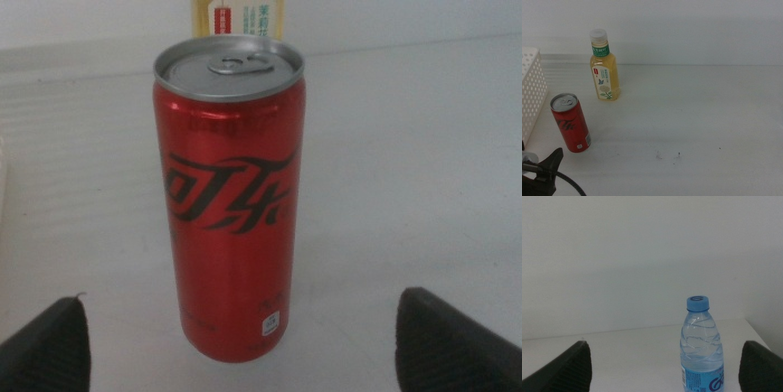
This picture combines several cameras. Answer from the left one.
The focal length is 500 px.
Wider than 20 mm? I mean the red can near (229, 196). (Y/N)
Y.
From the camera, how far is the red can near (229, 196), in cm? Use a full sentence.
The red can near (229, 196) lies at roughly 18.6 cm from the camera.
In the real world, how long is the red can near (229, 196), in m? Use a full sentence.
The overall length of the red can near (229, 196) works out to 0.151 m.
